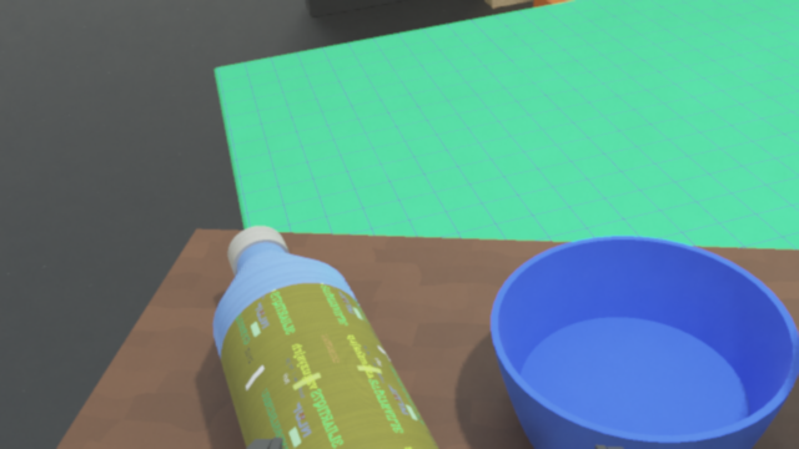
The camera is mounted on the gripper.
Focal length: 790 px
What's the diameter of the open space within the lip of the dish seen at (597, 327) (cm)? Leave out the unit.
11.5
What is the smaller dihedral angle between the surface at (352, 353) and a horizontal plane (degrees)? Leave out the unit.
27
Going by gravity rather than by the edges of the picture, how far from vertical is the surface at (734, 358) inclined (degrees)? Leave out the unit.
16
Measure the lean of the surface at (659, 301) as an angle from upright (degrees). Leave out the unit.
14
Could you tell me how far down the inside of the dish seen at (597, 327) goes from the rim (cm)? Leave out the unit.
4.1
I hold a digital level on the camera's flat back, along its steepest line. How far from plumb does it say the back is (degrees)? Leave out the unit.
35
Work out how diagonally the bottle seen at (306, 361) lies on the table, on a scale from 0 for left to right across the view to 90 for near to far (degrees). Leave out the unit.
68
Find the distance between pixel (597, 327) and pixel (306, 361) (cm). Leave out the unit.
15.5
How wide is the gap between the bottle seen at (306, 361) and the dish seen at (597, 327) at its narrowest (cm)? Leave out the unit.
3.8
